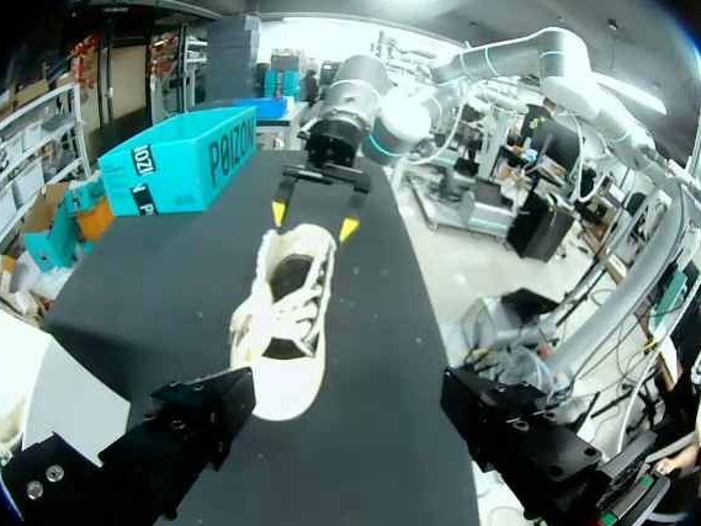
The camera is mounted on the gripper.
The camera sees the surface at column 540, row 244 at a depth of 192cm.
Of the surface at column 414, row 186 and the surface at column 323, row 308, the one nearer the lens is the surface at column 323, row 308.
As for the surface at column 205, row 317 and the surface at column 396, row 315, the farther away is the surface at column 396, row 315.
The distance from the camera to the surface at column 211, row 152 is 44cm.
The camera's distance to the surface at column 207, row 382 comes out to 8cm.
